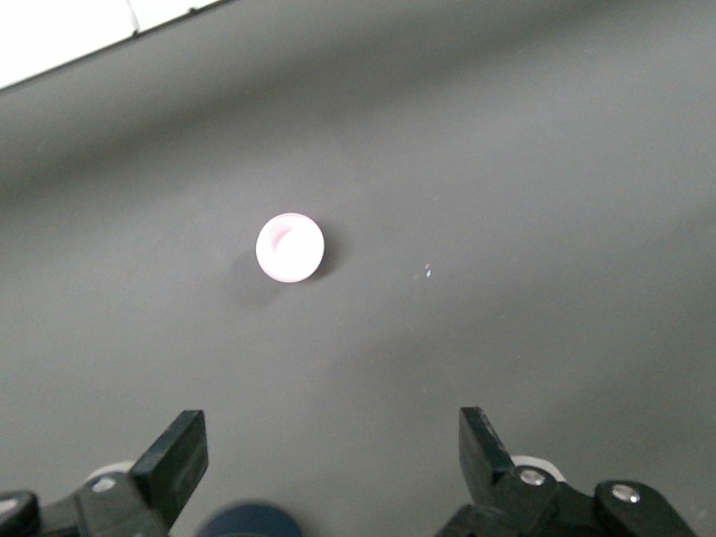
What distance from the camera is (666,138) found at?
2.134 ft

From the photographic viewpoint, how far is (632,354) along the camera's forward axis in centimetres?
66.1

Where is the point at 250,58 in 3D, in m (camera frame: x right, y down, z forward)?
(-0.147, -0.282, 0.567)

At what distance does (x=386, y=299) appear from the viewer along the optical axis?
60.6 cm

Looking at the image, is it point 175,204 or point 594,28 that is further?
point 594,28

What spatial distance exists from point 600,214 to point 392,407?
0.420m

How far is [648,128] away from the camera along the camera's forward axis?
646 millimetres

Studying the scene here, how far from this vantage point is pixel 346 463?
60.9 centimetres

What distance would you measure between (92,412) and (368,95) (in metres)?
0.558

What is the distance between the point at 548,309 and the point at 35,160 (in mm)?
720

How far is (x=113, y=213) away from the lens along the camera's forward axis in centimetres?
55.3

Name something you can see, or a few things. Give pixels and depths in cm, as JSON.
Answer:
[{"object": "cup", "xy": [289, 247], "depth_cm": 54.1}]

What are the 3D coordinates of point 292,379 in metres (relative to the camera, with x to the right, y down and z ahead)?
(-0.095, 0.146, 0.594)

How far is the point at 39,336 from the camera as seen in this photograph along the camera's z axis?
1.800ft

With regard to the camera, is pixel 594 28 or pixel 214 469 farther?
pixel 594 28

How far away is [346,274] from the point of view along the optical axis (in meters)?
0.598

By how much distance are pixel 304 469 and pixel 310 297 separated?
24.1 cm

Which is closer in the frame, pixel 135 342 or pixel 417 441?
pixel 135 342
